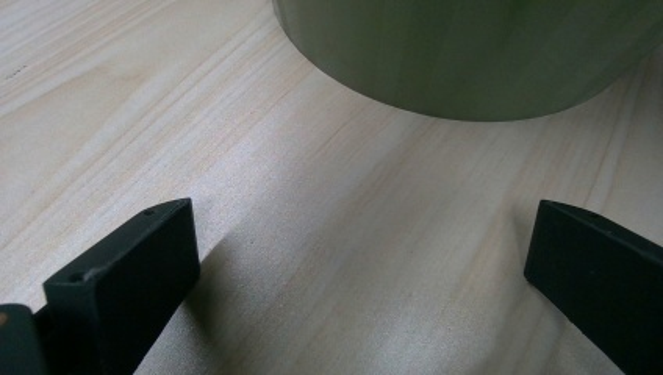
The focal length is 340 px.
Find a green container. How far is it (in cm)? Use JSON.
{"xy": [469, 53], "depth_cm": 9.3}
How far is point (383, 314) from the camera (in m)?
0.09
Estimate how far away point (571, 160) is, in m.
0.11
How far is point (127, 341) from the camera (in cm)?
6.0
